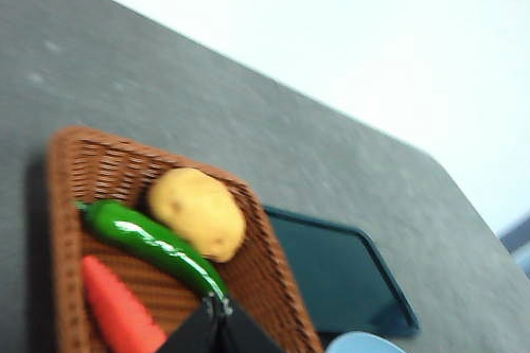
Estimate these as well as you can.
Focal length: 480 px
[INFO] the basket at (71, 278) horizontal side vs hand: Left.
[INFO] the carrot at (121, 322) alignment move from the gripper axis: 6.2 centimetres left, 9.9 centimetres down.
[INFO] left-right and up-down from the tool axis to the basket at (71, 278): 8.3 centimetres left, 5.6 centimetres down.
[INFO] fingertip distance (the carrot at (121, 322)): 19.3 centimetres.
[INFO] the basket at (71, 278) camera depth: 26.7 centimetres.
